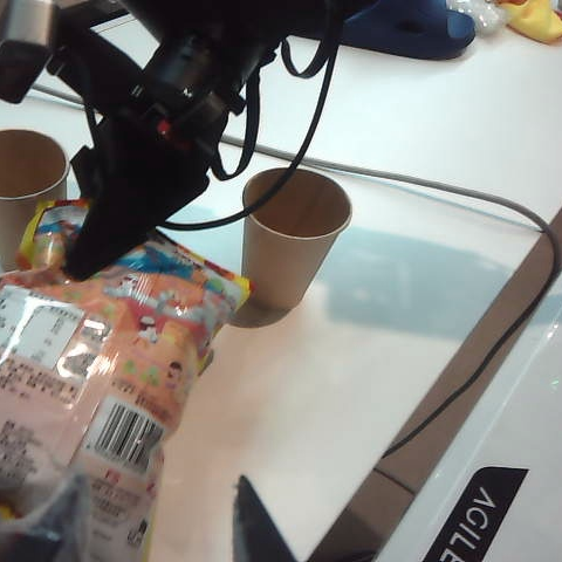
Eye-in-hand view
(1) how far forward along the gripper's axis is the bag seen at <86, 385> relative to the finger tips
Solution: 11.4 cm
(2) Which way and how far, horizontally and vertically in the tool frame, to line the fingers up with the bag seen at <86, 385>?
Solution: left: 4.6 cm, then down: 7.1 cm
